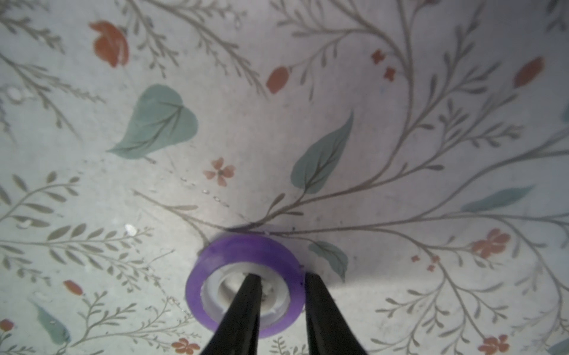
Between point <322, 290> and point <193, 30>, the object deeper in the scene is point <322, 290>.
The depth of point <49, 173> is 8 centimeters.
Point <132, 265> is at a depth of 9 centimeters.
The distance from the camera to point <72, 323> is 10 centimeters.
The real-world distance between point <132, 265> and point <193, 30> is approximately 10 centimeters.
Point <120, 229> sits 9 centimeters from the camera.
